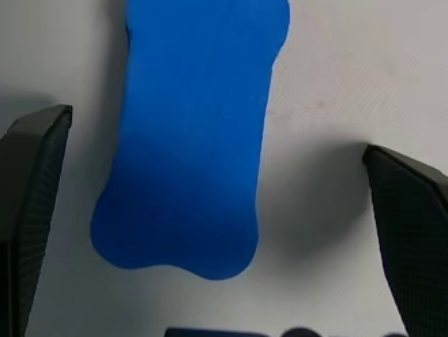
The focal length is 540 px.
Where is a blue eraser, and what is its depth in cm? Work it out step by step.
Position in the image: (174, 206)
Edge pixels: (123, 111), (262, 132)
Apparent span = sqrt((262 - 123)^2 + (132 - 111)^2) = 141 px
Actual span: about 3.8 cm
Depth = focal length * actual span / apparent span = 540 * 3.8 / 141 = 14.6 cm
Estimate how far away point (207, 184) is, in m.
0.144
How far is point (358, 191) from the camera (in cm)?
15.6
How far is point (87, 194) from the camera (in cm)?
15.3
